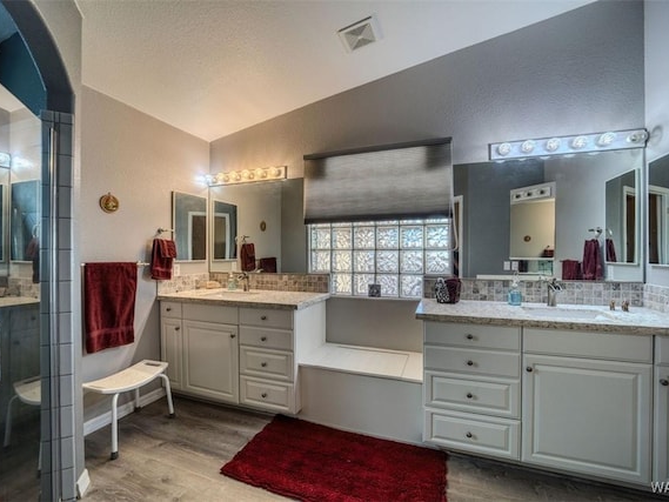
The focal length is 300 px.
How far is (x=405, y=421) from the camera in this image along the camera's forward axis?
2001 millimetres

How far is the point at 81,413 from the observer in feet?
5.37

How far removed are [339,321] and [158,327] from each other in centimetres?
156

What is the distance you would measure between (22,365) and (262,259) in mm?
1753

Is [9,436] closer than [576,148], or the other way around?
[9,436]

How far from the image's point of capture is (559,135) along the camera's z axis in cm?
209

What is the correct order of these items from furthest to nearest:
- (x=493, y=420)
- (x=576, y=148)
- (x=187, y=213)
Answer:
(x=187, y=213), (x=576, y=148), (x=493, y=420)

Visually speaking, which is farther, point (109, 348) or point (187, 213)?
point (187, 213)

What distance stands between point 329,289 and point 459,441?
144cm

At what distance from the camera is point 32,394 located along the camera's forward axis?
57.6 inches

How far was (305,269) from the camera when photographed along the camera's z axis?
2796 mm

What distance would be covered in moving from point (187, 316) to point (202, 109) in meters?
1.75

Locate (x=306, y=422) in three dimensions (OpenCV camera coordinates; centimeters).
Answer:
(-20, 125, 223)

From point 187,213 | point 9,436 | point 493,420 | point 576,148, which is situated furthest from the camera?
point 187,213

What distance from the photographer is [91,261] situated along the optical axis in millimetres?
2189

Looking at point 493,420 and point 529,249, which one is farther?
point 529,249

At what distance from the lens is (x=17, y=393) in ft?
4.57

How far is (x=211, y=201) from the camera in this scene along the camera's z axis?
3150 millimetres

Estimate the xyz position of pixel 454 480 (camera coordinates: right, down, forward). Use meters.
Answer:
(0.67, 1.28, 1.68)

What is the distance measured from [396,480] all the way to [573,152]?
2352 millimetres

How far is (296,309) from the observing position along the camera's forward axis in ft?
7.21

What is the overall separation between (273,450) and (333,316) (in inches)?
42.9

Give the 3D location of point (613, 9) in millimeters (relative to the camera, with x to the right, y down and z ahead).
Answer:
(1832, -1582, 1962)
